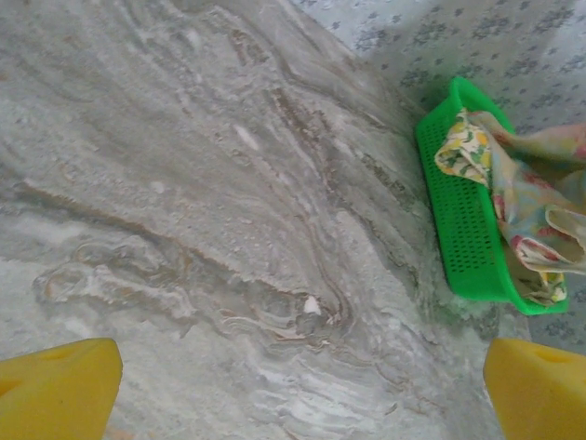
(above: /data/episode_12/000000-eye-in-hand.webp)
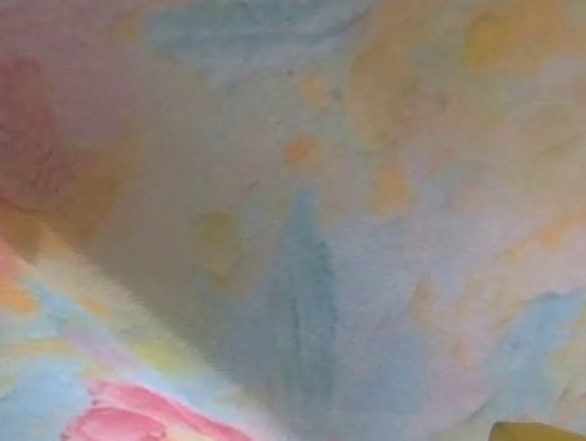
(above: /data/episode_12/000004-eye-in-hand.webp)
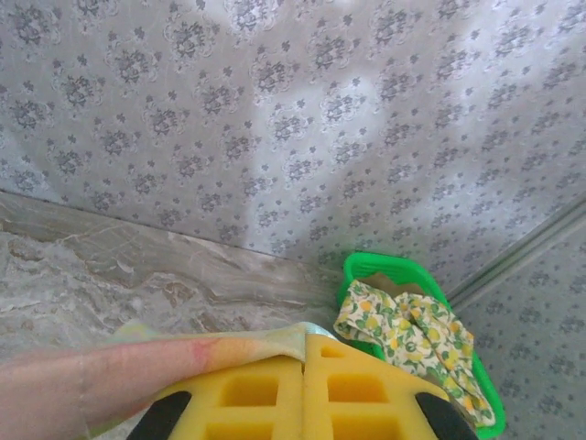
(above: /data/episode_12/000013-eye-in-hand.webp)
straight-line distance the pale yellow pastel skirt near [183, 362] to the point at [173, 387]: 0.6 cm
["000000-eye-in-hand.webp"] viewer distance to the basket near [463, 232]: 51.8 cm
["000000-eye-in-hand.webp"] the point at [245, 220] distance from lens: 33.4 cm
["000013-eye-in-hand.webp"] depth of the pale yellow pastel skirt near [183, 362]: 7.1 cm
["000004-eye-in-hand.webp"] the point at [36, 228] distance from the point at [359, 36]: 4.9 cm
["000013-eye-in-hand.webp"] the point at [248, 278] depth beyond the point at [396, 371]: 64.0 cm
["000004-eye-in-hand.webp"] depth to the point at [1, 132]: 9.0 cm
